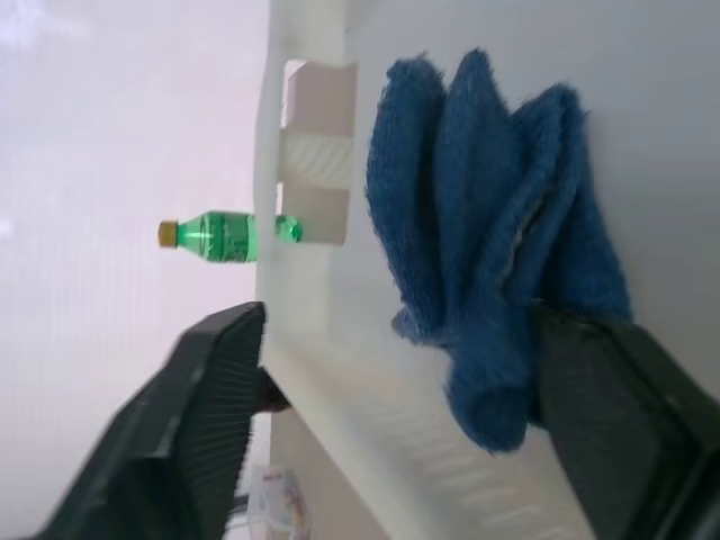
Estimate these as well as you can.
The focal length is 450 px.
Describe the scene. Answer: A dark gripper reaches over the side of a white plastic bin, with a bunched-up blue cloth item between its jaws. Outside the bin, a green bottle with a yellowish-orange cap rests on a pale surface.
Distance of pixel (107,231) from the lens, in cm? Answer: 65.5cm.
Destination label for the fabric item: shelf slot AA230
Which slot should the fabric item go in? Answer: It should go in slot AA230.
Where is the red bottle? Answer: The bottle is green, not red.
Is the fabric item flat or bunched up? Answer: Bunched up.
